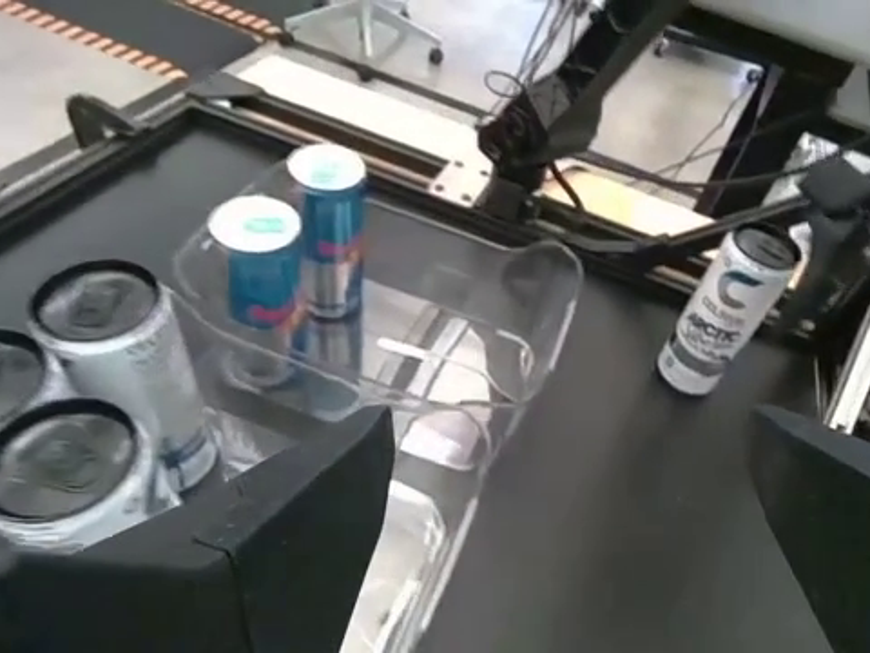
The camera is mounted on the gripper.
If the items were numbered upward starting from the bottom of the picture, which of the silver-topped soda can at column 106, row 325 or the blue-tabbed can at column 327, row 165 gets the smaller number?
the silver-topped soda can
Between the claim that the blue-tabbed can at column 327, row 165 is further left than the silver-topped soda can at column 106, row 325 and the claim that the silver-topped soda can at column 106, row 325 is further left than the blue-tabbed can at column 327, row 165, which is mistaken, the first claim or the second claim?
the first claim
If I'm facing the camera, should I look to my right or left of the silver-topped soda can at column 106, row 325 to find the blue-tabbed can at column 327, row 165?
left
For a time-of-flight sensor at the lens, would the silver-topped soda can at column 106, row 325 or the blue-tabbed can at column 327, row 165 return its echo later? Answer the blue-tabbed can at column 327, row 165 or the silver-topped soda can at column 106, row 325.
the blue-tabbed can
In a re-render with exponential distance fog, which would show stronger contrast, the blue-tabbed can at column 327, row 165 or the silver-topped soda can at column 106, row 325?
the silver-topped soda can
